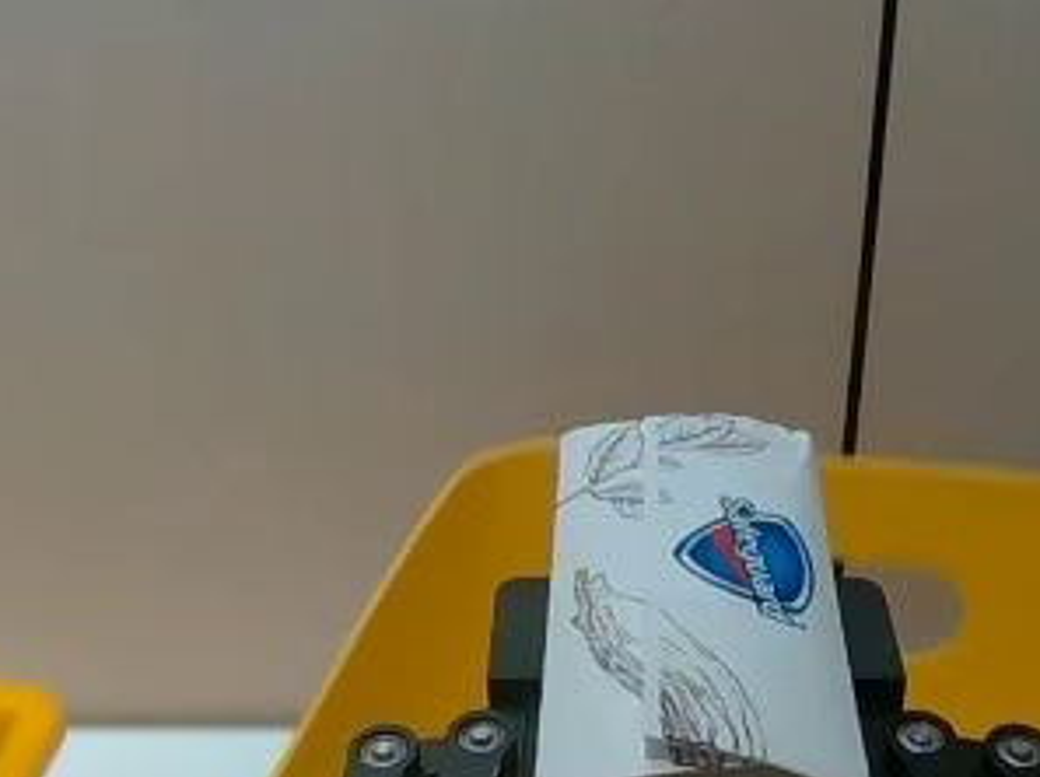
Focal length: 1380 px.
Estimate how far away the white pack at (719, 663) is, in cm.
15.2
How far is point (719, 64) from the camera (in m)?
0.377
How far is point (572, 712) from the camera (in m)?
0.147
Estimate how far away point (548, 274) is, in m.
0.400
